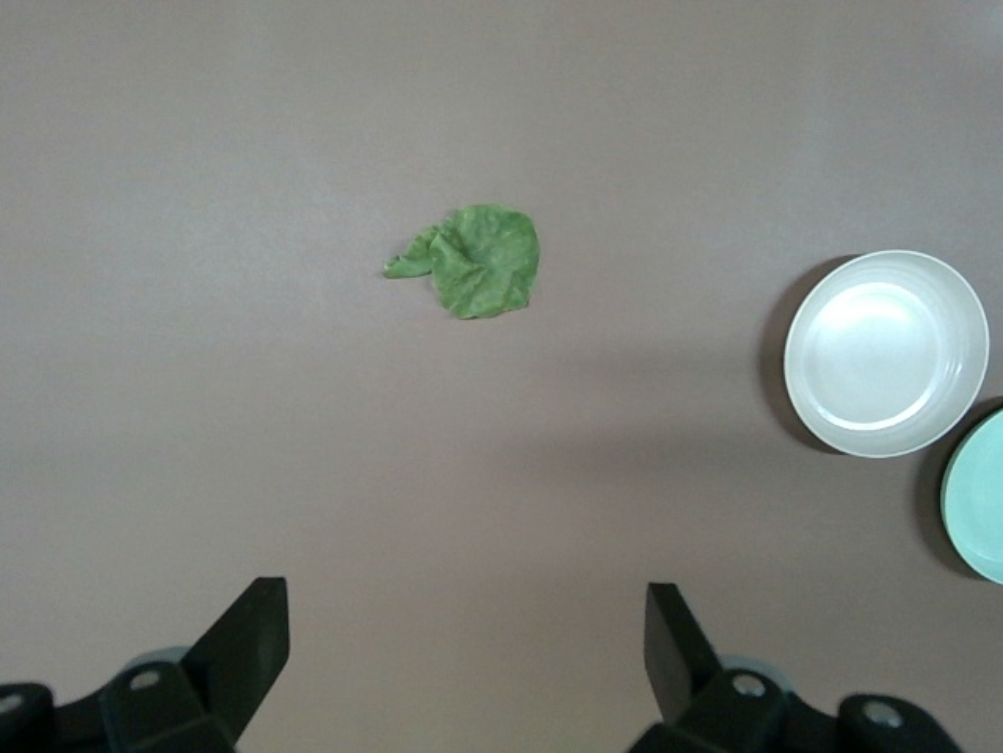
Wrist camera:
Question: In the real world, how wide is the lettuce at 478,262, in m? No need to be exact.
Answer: Approx. 0.11 m

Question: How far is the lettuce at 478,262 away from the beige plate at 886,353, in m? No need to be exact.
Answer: Approx. 0.41 m

